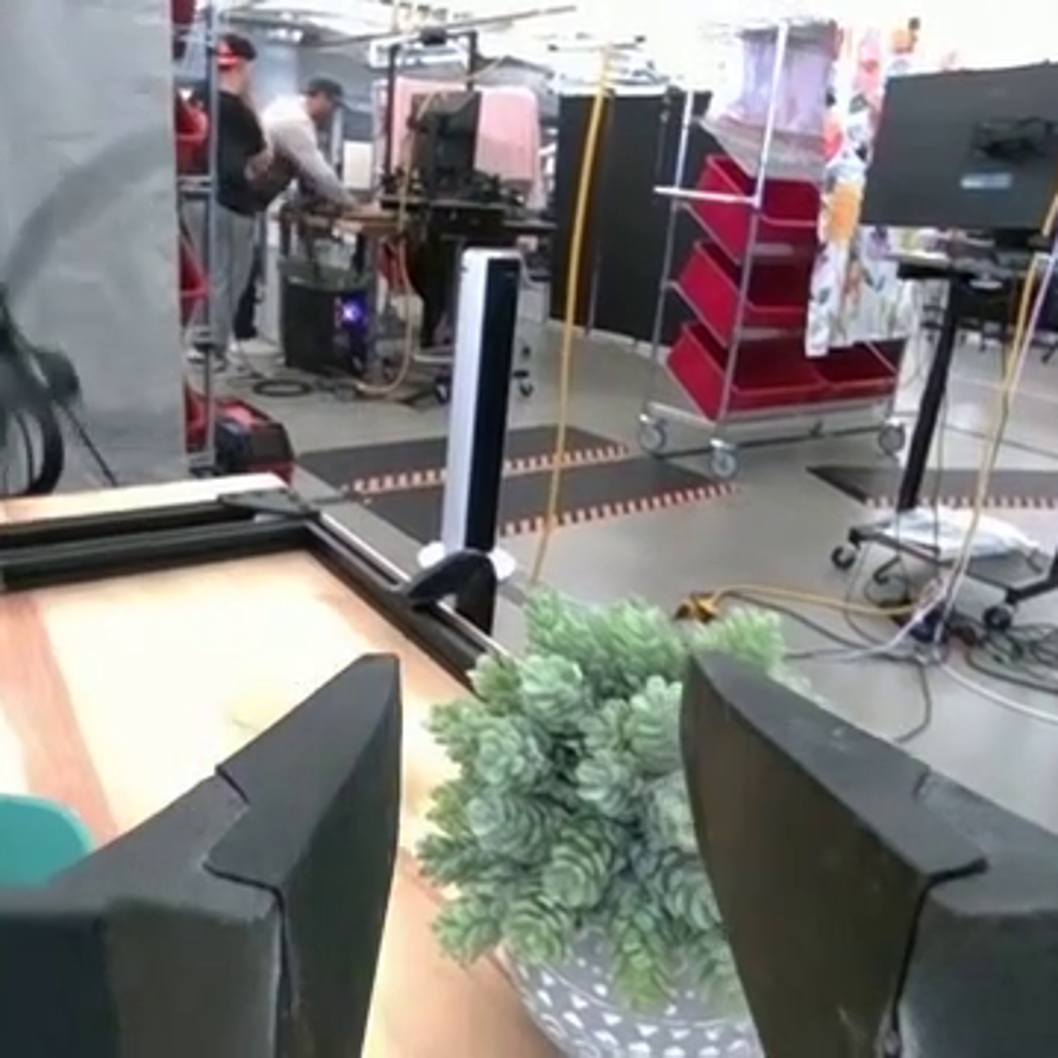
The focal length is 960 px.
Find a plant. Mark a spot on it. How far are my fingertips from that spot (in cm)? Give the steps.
Where the fingertips would meet: at (539, 695), depth ~ 10.9 cm
Plant: at (559, 841), depth ~ 26.1 cm
Forward = object depth - fingertip depth = 26.1 - 10.9 = 15.2 cm
Right of the fingertips ~ 2.1 cm
Down from the fingertips ~ 6.6 cm
Distance = sqrt(forward**2 + right**2 + down**2) = sqrt(15.2**2 + 2.1**2 + 6.6**2) = 16.7 cm
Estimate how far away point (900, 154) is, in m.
2.713
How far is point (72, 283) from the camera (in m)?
2.109
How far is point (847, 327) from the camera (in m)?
3.805
